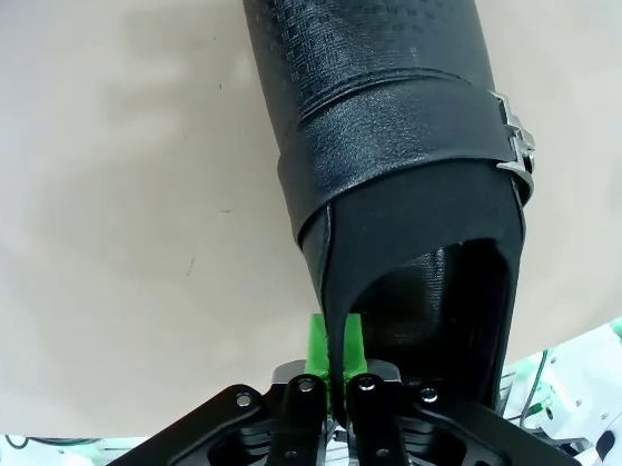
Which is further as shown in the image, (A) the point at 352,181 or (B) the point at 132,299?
(B) the point at 132,299

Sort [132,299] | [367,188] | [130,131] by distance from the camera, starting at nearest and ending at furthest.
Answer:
[367,188] < [130,131] < [132,299]

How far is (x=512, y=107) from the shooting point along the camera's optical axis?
175 mm

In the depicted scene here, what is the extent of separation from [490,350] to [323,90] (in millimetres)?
96

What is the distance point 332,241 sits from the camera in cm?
9.3

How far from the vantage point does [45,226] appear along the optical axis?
17.0cm

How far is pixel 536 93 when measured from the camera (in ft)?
0.57

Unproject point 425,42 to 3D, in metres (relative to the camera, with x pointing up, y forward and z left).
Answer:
(0.051, 0.098, -0.031)

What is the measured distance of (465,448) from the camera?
0.08m

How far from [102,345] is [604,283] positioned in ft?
1.12

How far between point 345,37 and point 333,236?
0.05m

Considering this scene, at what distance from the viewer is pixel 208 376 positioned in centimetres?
22.4

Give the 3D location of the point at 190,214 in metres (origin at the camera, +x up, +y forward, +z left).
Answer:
(0.009, 0.179, 0.055)

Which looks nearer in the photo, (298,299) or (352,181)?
(352,181)

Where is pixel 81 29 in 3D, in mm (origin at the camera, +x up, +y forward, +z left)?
(85, 135, 97)

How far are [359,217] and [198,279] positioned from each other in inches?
5.02

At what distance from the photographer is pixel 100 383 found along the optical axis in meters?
0.22

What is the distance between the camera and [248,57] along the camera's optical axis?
0.498ft

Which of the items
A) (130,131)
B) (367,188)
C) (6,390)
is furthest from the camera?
(6,390)

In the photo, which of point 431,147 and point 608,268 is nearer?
point 431,147

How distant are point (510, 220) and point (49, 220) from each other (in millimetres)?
195

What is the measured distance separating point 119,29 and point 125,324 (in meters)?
0.15

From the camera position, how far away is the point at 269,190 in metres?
0.18
